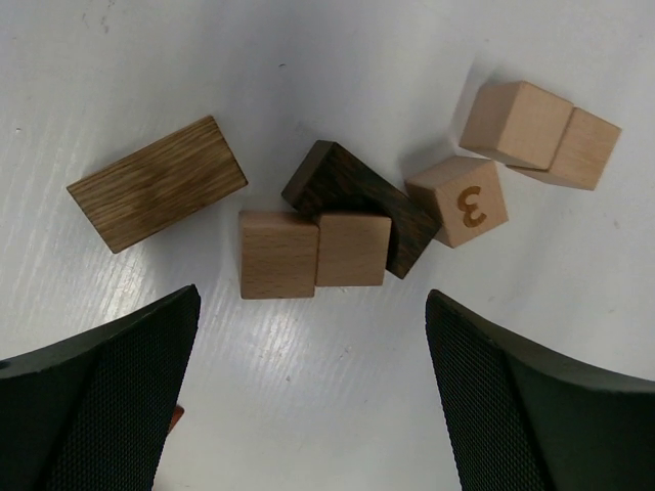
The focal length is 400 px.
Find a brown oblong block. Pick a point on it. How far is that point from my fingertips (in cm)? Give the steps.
Where the fingertips would meet: pixel (310, 295), depth ≈ 14.9 cm
Brown oblong block: pixel (182, 173), depth ≈ 15.2 cm
Forward = object depth - fingertip depth = 15.2 - 14.9 = 0.3 cm
Right of the fingertips ≈ -4.9 cm
Down from the fingertips ≈ -4.6 cm
Straight-line distance = √(forward² + right² + down²) = √(0.3² + (-4.9)² + (-4.6)²) = 6.7 cm
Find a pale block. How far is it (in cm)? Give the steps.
Location: (353, 242)
Edges: (352, 286), (355, 214)
Size in pixels = √((355 - 352)² + (286 - 214)²) = 72 px
True size ≈ 3.0 cm
Distance = focal length · true size / size in pixels = 400 · 3.0 / 72 = 16.7 cm
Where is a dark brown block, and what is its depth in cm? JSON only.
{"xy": [333, 181], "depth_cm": 15.3}
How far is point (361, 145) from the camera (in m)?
0.18
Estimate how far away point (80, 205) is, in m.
0.15
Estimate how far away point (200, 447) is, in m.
0.20
